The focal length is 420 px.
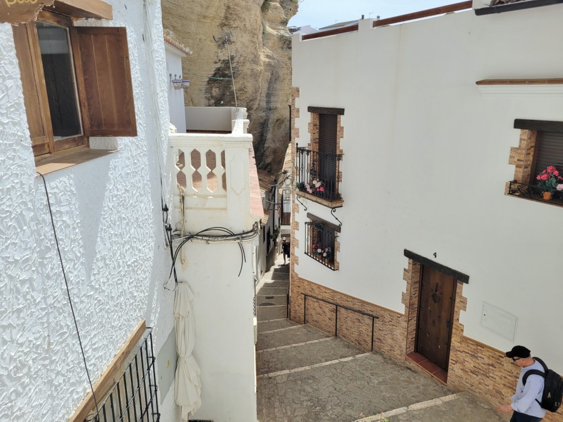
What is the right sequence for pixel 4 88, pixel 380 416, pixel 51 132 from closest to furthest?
pixel 4 88
pixel 51 132
pixel 380 416

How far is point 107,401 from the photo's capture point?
357 centimetres

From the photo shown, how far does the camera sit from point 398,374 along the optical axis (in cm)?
848

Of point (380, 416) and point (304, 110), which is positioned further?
point (304, 110)

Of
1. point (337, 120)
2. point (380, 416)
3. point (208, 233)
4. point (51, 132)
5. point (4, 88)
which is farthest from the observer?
point (337, 120)

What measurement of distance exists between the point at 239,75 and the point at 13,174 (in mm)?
13726

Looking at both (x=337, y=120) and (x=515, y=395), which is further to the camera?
(x=337, y=120)

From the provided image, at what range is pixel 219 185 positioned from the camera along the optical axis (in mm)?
5219

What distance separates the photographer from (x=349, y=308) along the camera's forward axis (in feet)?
33.5

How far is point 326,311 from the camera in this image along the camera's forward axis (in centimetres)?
1108

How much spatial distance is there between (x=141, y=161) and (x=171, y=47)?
7.06 m

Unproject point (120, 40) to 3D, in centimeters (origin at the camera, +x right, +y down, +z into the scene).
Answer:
(-128, -135, 331)

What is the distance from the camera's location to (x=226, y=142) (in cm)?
498

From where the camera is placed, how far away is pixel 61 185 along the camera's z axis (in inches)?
112

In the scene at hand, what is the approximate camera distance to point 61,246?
2842 mm

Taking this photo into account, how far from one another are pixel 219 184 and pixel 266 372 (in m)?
5.15

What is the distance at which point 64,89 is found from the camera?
315 cm

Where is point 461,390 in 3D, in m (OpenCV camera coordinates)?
(3.36, 3.35, 7.80)

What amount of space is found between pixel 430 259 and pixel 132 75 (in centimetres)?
634

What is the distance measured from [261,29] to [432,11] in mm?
10323

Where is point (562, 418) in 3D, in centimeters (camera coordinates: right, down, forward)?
(419, 310, 622)

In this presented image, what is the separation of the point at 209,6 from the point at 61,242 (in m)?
12.5

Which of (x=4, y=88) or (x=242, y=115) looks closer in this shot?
(x=4, y=88)
